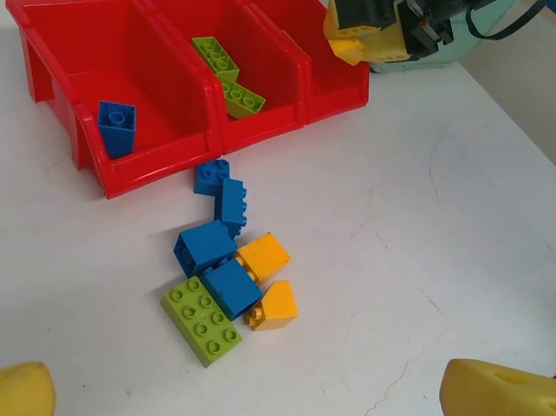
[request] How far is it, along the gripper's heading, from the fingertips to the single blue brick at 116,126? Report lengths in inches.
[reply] Looks like 10.9 in.
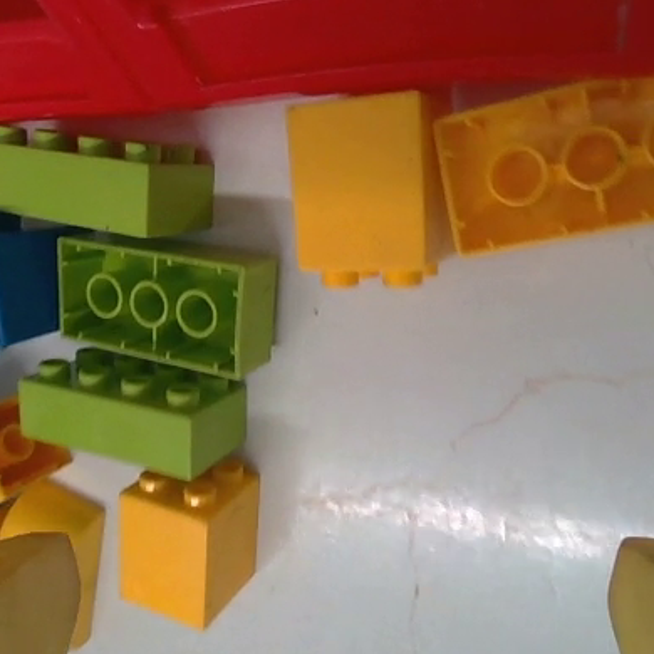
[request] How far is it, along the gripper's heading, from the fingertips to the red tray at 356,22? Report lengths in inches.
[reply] Looks like 3.0 in.
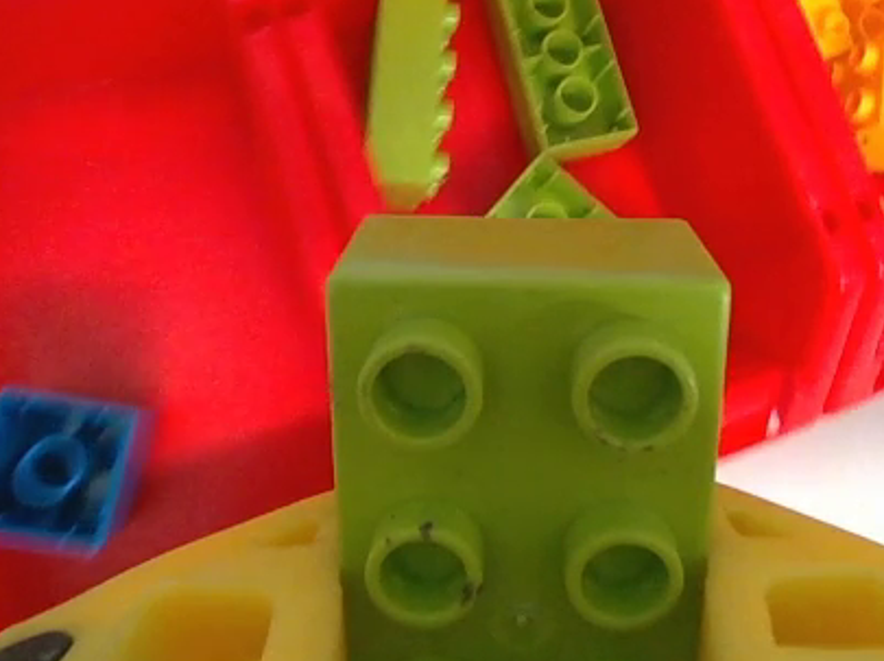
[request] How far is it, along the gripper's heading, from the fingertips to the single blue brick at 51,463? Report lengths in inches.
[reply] Looks like 3.4 in.
